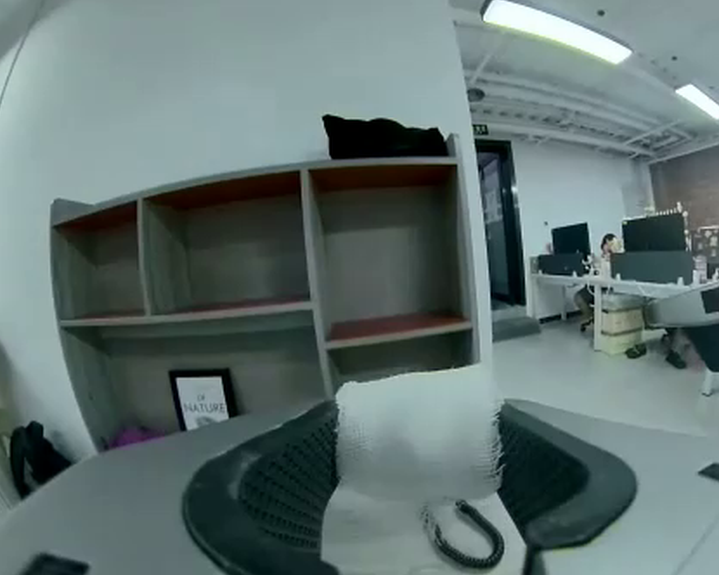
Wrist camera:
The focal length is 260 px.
Let me know the depth of the point at (534, 161). Give it in centimeters. Roughly is fine. Don't use digits. -> two hundred ninety-six centimetres
From the camera's point of view, which is nearer: the point at (440, 187) or the point at (480, 73)? -> the point at (440, 187)
how far the point at (534, 161) from the point at (482, 113)
Give it in centimeters. Roughly is fine. Don't use digits. -> one hundred nine centimetres
In this picture, how far from the camera is the point at (187, 305) (centimeters)? Roughly is fine. Don't use digits. -> fifty-three centimetres
Check the photo: how much farther is the point at (482, 113) than the point at (212, 291) (centimeters)? Roughly is fine. Don't use digits. -> two hundred fourteen centimetres
How much distance separates the camera from the point at (297, 220) (centimeters)? Roughly is fine. Don't use digits. -> fifty-three centimetres
